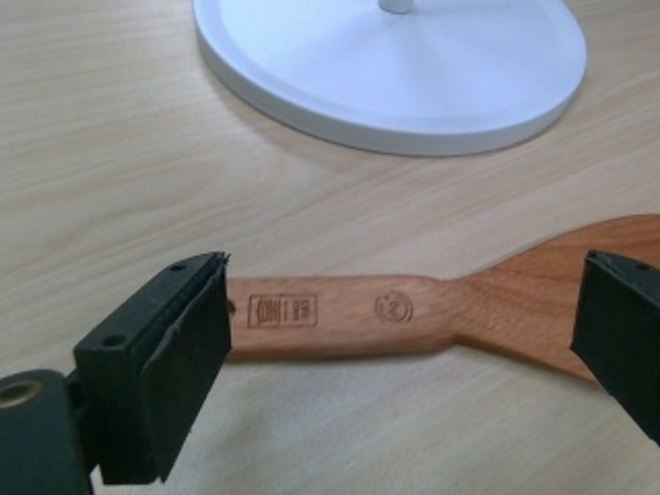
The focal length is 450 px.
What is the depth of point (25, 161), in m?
0.162
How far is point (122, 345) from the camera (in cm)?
5.9
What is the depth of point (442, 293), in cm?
14.1
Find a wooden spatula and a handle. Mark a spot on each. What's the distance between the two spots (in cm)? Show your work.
Wooden spatula: pixel (500, 310), depth ≈ 14.2 cm
Handle: pixel (302, 316), depth ≈ 13.2 cm
Difference across the image ≈ 6.2 cm
Depth difference = 14.2 − 13.2 = 1.0 cm
Total distance = √(difference across the image² + depth difference²) = √(6.2² + 1.0²) = 6.3 cm
